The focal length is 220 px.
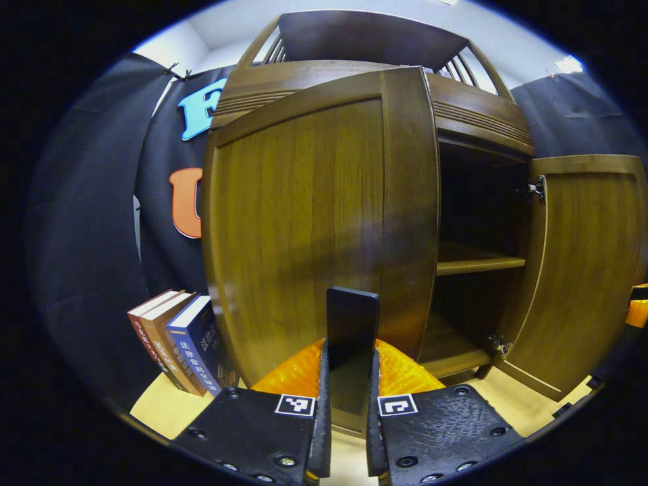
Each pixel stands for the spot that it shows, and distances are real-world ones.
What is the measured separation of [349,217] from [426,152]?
7.5 cm

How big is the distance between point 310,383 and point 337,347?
0.108 ft

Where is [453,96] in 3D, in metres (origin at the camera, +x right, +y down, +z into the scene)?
(0.189, -0.265, 0.215)

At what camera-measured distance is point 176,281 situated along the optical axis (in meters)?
0.704

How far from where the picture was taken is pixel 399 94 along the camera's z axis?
109 mm

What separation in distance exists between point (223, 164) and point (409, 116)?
20.5 cm

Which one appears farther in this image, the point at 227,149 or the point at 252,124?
the point at 227,149

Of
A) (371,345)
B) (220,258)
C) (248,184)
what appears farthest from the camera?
(220,258)

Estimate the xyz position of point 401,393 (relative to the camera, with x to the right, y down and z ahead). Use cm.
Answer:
(2.9, 7.2, 6.5)

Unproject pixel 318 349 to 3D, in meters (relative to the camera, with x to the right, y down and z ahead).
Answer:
(-0.005, 0.072, 0.114)

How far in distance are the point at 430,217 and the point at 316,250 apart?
0.093 m

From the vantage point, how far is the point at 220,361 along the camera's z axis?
37.1cm

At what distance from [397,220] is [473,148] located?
0.251m

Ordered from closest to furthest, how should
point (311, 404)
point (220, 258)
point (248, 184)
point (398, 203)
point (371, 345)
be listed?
point (311, 404) < point (371, 345) < point (398, 203) < point (248, 184) < point (220, 258)

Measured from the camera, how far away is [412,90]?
10.4 cm

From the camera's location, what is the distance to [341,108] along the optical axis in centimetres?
13.3

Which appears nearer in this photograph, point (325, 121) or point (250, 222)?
point (325, 121)

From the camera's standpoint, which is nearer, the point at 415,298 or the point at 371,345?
the point at 371,345

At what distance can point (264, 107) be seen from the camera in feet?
0.552

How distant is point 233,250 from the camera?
22.8cm

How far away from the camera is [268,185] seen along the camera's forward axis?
190 mm

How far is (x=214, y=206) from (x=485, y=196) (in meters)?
0.519

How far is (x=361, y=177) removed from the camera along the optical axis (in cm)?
13.5
